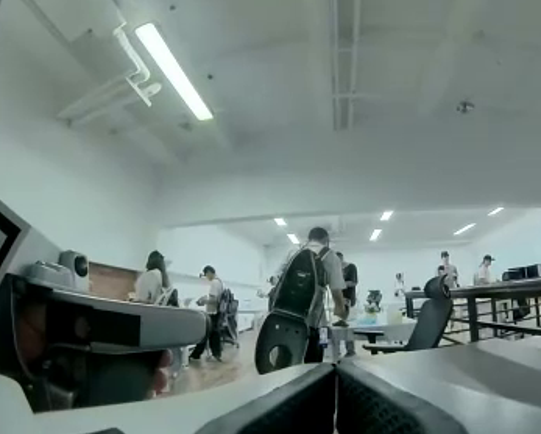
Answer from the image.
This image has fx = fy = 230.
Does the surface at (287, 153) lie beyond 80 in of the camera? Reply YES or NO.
YES
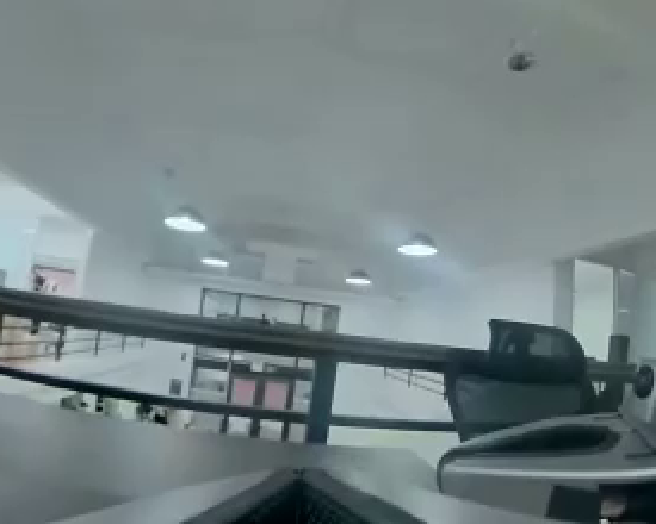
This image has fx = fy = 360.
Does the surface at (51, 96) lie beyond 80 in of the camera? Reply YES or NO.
YES
